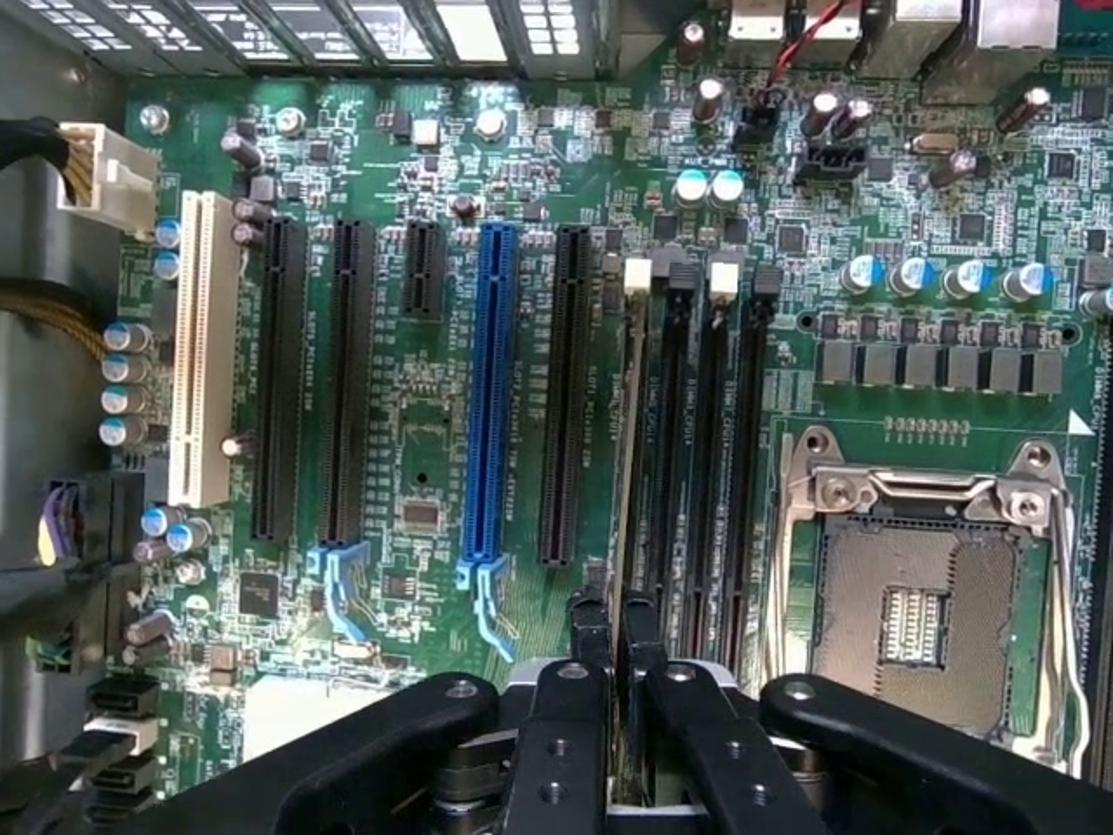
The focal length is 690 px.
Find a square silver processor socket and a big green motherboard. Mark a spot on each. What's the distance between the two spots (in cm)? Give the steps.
Square silver processor socket: at (922, 609), depth ≈ 17.9 cm
Big green motherboard: at (418, 435), depth ≈ 19.4 cm
Offset across the image ≈ 14.3 cm
Depth offset = 19.4 − 17.9 = 1.5 cm
Straight-line distance = √(offset across the image² + depth offset²) = √(14.3² + 1.5²) = 14.4 cm
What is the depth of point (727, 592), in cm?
18.1
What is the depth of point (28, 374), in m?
0.181
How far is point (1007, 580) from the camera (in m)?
0.176
